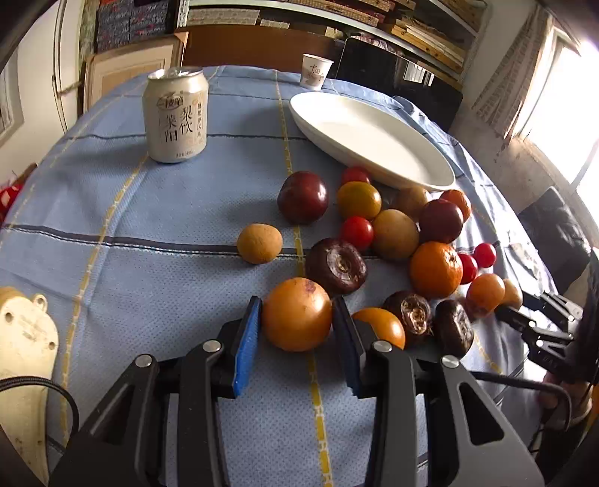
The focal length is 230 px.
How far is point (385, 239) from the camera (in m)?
0.17
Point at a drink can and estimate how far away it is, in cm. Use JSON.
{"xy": [175, 95], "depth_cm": 14.0}
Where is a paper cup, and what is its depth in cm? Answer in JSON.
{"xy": [315, 68], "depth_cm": 40.6}
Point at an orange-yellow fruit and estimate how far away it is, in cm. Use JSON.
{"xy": [296, 310], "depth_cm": 10.5}
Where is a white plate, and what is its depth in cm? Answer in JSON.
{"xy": [352, 130], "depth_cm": 31.7}
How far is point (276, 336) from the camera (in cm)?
10.6
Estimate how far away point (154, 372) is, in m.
0.06
